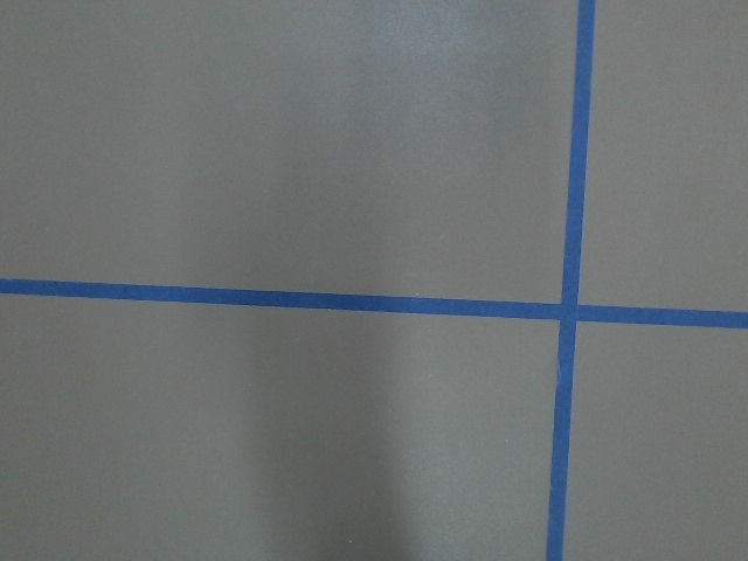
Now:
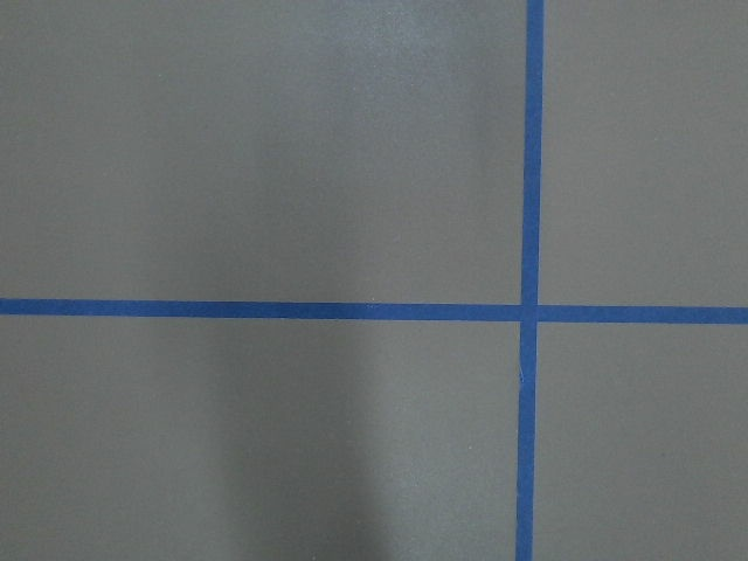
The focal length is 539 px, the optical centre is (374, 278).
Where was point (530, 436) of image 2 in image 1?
[565, 432]
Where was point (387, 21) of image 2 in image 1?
[441, 27]
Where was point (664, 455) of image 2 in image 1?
[697, 456]
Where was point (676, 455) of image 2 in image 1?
[709, 457]
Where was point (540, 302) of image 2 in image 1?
[580, 301]
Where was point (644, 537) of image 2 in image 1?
[674, 536]
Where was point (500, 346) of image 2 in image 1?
[539, 343]
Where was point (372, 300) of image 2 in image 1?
[416, 294]
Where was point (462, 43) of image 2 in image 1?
[512, 50]
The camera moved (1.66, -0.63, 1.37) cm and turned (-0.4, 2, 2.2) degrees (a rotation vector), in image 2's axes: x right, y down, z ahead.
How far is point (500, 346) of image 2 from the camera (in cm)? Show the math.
In image 1: (539, 343)
Lens distortion: small
Without the rotation = (539, 343) rotated by (0.4, -2, -2.2) degrees = (521, 333)
Parallax in x = 521 − 500 = 21 px
Pixels from centre = 521 − 374 = 147 px
Depth = (focal length × move right − pixels from centre × move ahead) ÷ parallax = (539 × 1.66 − 147 × 1.37) ÷ 21 = (894.74 − 201.39) ÷ 21 = 693.35 ÷ 21 = 33.0 cm
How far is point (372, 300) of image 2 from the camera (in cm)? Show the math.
In image 1: (416, 294)
Lens distortion: small
Without the rotation = (416, 294) rotated by (0.4, -2, -2.2) degrees = (398, 289)
Parallax in x = 398 − 372 = 26 px
Pixels from centre = 398 − 374 = 24 px
Depth = (focal length × move right − pixels from centre × move ahead) ÷ parallax = (539 × 1.66 − 24 × 1.37) ÷ 26 = (894.74 − 32.88) ÷ 26 = 861.86 ÷ 26 = 33.1 cm
